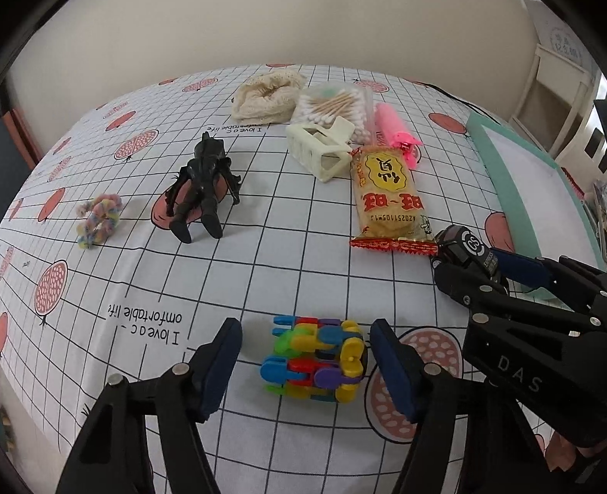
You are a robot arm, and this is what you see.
> What's the depth to the point at (202, 371)?
[A] 1.6 inches [B] 0.7 inches [C] 1.0 inches [D] 2.5 inches
[D] 2.5 inches
> the point at (441, 375) or the point at (332, 425) nearer to camera
[A] the point at (441, 375) [B] the point at (332, 425)
[A] the point at (441, 375)
> Is the point at (254, 97) more remote from the camera than the point at (391, 376)?
[A] Yes [B] No
[A] Yes
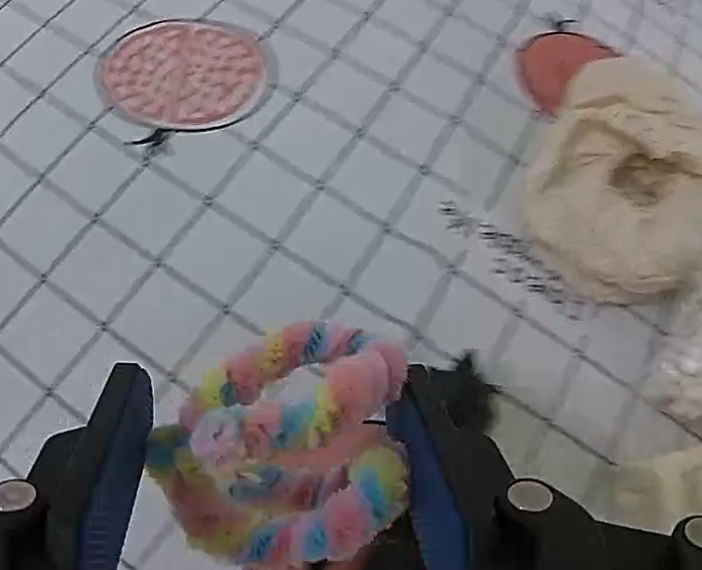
> What's the depth to the point at (474, 261)?
[A] 5.0 inches [B] 2.8 inches [C] 8.8 inches
[C] 8.8 inches
> the point at (219, 224) or the point at (666, 481) nearer to camera
[A] the point at (219, 224) [B] the point at (666, 481)
[B] the point at (666, 481)
> Is the point at (660, 114) more remote from the camera than the point at (246, 430)?
[A] No [B] Yes
[B] Yes
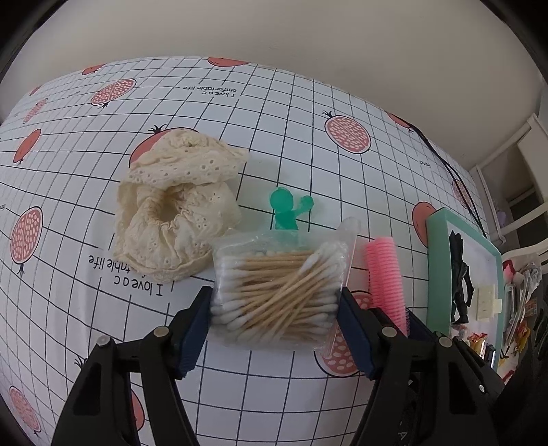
> What's the depth to the point at (187, 215)?
[A] 4.4 inches [B] 0.5 inches [C] 2.1 inches [D] 1.0 inches
[A] 4.4 inches
> the point at (219, 307) or the point at (154, 279) nearer to camera
[A] the point at (219, 307) [B] the point at (154, 279)
[A] the point at (219, 307)
> Is the point at (232, 157) more remote from the camera than the point at (233, 304)?
[A] No [B] Yes
[B] Yes
